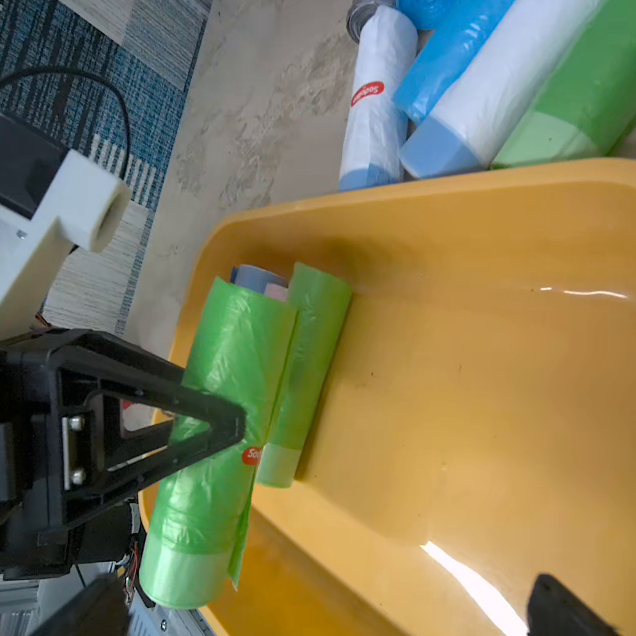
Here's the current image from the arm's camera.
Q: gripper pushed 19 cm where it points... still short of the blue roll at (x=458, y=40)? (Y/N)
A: Y
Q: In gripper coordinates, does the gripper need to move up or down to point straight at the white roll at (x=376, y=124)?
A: In the tool frame, pointing straight at the white roll at (x=376, y=124) requires the gripper to move up.
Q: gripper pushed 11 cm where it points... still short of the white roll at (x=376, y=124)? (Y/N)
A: Y
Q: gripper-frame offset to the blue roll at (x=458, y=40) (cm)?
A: Measured from the fingertips in the gripper's frame, the blue roll at (x=458, y=40) lies 7.8 cm right, 14.0 cm up and 24.2 cm forward.
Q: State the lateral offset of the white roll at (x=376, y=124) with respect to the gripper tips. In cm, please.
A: Seen from the wrist camera, the white roll at (x=376, y=124) is offset from the fingertips by 3.3 cm right.
